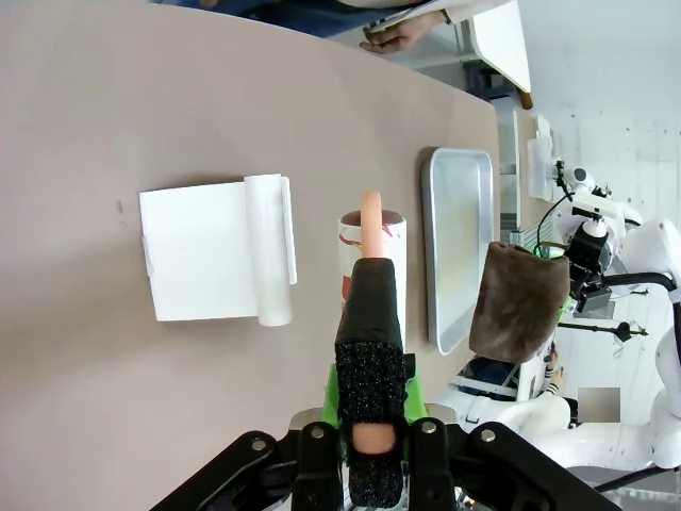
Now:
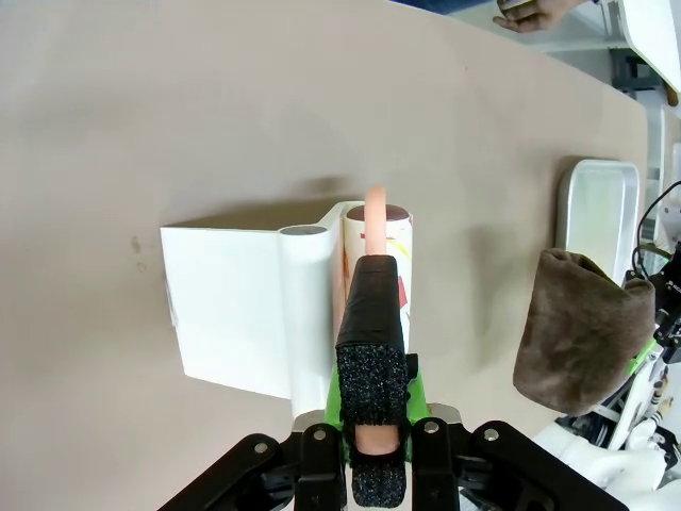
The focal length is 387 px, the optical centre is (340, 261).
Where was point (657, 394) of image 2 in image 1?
[548, 368]
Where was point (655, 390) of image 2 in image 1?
[546, 364]
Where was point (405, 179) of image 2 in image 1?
[307, 162]
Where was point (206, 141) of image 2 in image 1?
[171, 128]
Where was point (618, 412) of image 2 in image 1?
[514, 388]
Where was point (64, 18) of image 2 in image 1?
[67, 23]
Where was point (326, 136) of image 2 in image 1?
[252, 129]
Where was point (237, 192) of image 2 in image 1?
[193, 167]
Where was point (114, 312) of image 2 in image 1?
[100, 266]
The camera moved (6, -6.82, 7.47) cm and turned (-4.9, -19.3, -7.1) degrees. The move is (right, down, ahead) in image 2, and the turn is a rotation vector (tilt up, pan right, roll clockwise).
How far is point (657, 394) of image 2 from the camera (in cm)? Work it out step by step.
Match in image 1: (548, 368)
Lens distortion: too large to triangulate
Depth ≈ 188.1 cm
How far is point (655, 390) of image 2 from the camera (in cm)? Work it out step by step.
Match in image 1: (546, 364)
Lens distortion: too large to triangulate
Depth ≈ 181.8 cm
